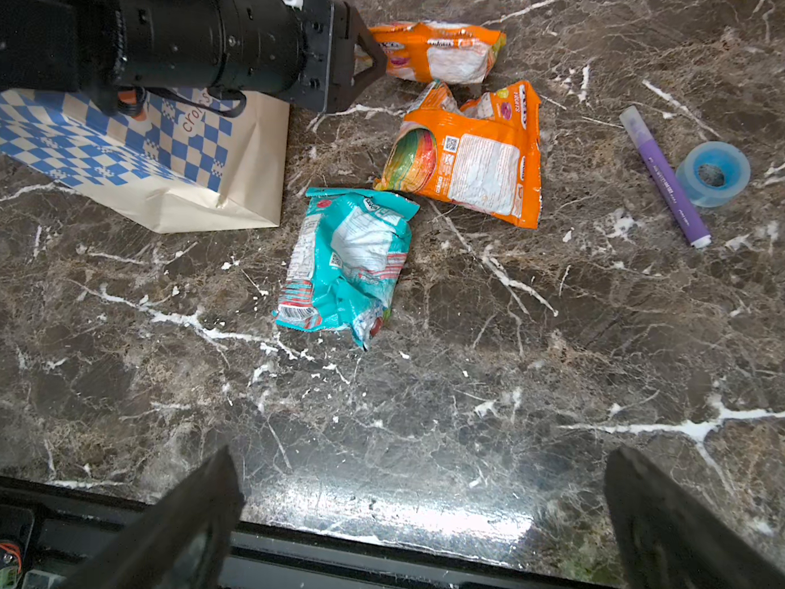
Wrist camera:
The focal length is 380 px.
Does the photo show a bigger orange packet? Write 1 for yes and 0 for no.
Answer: 1
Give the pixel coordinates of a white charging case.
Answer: can't see any white charging case
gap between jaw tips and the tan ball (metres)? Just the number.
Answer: not visible
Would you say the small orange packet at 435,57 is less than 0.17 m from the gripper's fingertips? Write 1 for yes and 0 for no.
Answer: 0
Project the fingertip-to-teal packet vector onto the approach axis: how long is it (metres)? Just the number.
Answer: 0.232
